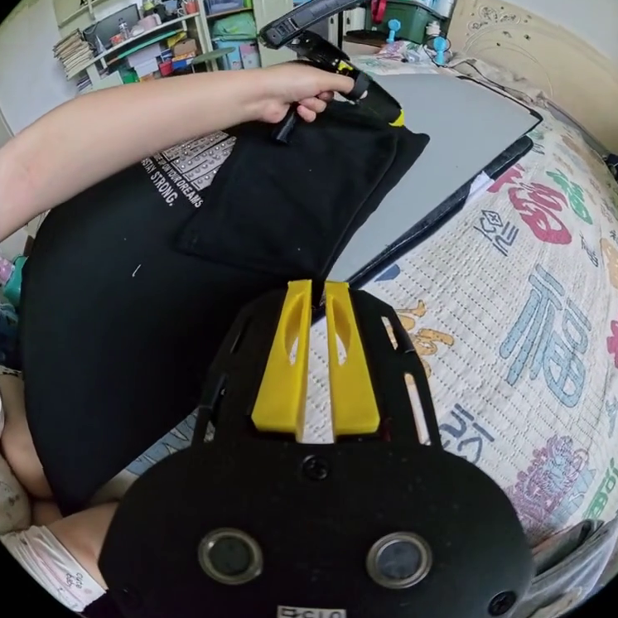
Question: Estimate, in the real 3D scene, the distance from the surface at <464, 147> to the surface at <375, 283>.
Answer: About 44.9 cm

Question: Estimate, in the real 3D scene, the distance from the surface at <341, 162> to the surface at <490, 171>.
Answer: About 34.0 cm

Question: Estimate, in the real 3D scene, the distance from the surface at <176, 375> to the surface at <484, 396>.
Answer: About 36.9 cm

